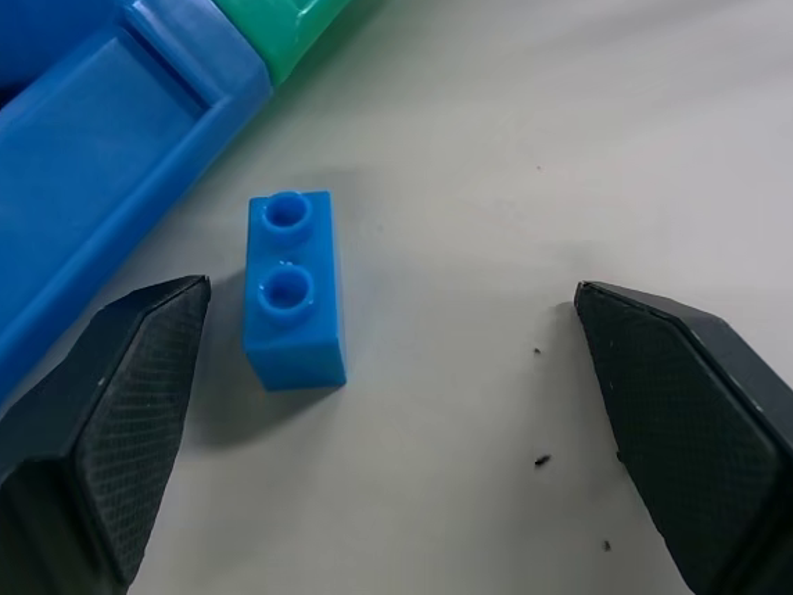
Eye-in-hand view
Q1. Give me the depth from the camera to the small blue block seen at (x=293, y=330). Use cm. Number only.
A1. 8.5

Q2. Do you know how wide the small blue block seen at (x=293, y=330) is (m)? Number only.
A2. 0.015

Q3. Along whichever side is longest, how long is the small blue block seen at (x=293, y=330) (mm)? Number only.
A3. 34

